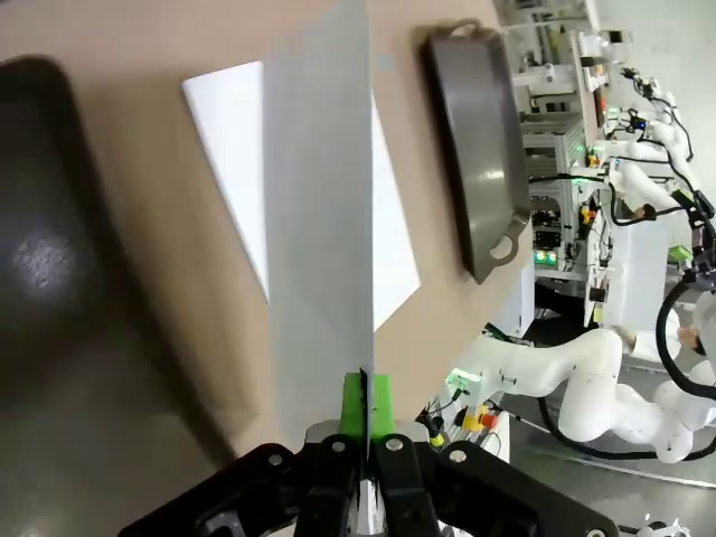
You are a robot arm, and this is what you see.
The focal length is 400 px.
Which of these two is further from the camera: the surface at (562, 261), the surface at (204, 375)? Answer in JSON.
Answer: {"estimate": "surface at (562, 261)"}
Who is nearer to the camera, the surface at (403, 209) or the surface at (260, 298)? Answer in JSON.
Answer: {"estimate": "surface at (260, 298)"}
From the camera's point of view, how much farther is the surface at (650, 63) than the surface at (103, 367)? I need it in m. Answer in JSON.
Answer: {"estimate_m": 3.270}
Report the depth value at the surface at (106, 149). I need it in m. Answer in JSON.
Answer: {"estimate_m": 0.221}
